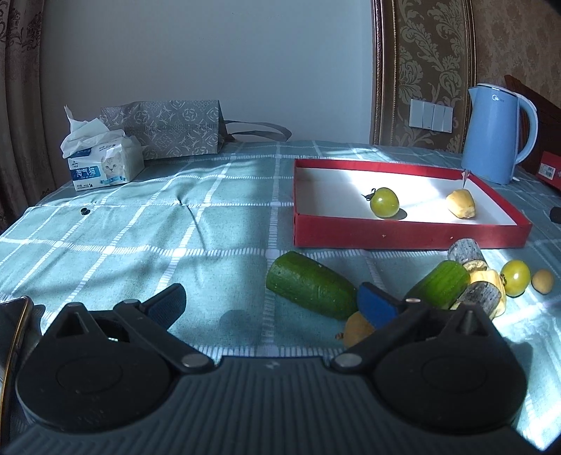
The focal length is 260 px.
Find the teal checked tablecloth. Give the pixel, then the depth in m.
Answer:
(157, 224), 0.285 m

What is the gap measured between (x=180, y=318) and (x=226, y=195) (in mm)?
213

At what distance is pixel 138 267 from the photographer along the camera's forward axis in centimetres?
21.8

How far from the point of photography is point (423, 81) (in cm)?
62.9

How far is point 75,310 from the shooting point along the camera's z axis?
0.074 meters

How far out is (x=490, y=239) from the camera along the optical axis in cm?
21.9

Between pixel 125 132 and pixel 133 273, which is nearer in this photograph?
pixel 133 273

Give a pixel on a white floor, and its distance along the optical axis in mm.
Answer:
(422, 206), 319 mm

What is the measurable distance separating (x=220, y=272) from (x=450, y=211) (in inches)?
12.35

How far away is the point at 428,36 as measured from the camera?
1.821 feet

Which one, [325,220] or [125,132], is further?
[125,132]

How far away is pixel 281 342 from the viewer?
0.154 m

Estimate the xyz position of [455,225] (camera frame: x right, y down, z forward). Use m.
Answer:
(0.179, 0.003, 0.212)

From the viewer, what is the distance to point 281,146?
1.947 ft

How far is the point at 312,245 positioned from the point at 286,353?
0.117 meters

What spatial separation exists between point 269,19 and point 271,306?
2.624ft

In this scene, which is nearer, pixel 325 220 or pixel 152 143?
pixel 325 220

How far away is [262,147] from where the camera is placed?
597mm

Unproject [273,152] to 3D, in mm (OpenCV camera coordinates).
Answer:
(0, -152, 555)
